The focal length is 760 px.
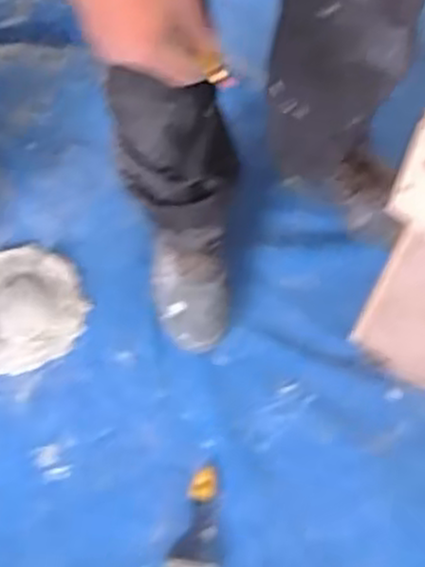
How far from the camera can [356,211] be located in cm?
114.0

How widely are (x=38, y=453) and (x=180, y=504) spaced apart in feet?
0.746

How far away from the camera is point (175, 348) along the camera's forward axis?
3.724 ft

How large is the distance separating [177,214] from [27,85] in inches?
17.39

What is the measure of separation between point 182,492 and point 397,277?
1.456 feet

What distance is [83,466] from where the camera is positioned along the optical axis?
109.7 centimetres

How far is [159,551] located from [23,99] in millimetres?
777

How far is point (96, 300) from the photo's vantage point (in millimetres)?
1175

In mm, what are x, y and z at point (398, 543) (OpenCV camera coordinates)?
(262, 366, 1045)

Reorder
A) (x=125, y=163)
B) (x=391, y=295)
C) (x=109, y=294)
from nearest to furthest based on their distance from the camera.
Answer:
(x=391, y=295), (x=125, y=163), (x=109, y=294)

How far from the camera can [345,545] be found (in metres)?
1.045

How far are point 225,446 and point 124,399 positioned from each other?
0.542ft

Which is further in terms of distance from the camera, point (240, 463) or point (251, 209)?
point (251, 209)

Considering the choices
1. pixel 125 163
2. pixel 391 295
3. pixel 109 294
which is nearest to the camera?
pixel 391 295

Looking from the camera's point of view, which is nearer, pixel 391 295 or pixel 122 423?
pixel 391 295

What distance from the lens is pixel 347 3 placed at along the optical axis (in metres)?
0.726

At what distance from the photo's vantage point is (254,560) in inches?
40.56

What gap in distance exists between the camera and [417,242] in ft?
2.489

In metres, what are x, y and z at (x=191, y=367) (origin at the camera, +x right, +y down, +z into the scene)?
(-0.032, 0.125, 1.125)

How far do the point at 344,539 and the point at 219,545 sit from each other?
17.7 centimetres

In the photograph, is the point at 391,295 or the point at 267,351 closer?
the point at 391,295

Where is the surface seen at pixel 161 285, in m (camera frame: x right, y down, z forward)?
(-0.075, 0.004, 1.132)

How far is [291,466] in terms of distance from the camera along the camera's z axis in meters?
1.078
